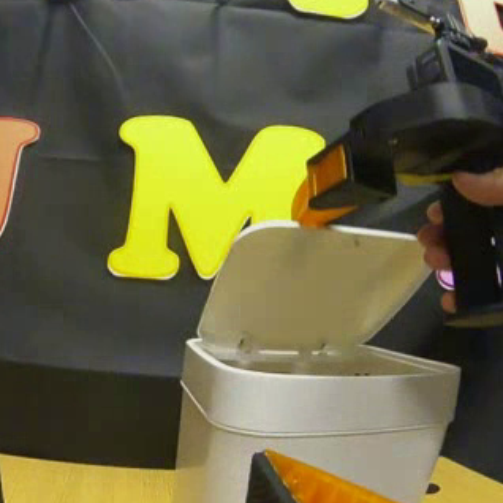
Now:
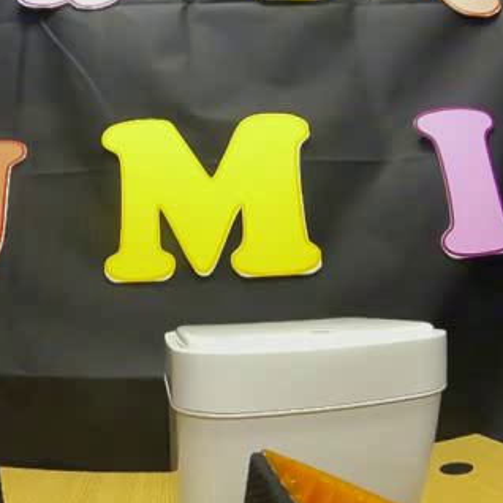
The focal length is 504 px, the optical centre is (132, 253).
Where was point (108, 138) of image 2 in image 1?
[126, 130]
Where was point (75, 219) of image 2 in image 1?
[81, 207]
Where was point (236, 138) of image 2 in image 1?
[253, 146]
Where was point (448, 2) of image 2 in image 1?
[474, 38]
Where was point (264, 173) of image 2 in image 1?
[277, 184]
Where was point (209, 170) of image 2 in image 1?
[223, 174]
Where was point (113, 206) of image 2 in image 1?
[123, 199]
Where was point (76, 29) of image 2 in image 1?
[104, 15]
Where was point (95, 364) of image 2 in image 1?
[87, 356]
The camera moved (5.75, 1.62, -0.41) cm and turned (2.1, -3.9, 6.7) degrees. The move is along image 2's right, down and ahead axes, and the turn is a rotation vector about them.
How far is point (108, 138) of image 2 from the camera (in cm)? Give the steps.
Match in image 1: (126, 130)
Lens distortion: too large to triangulate
Estimated depth: about 78.8 cm
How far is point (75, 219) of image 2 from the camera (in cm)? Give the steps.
Match in image 1: (81, 207)
Lens distortion: too large to triangulate
Estimated depth: about 76.7 cm
